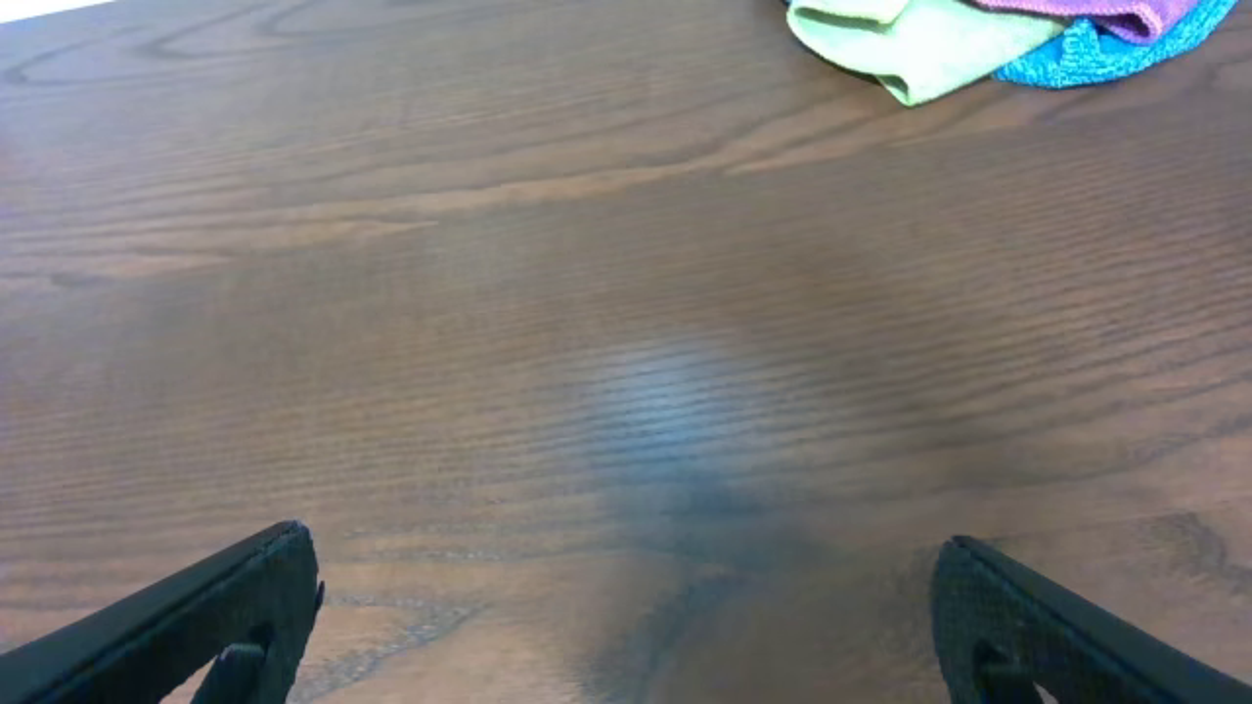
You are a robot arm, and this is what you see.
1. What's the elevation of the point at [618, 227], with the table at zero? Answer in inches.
0.0 inches
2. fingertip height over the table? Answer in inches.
4.0 inches
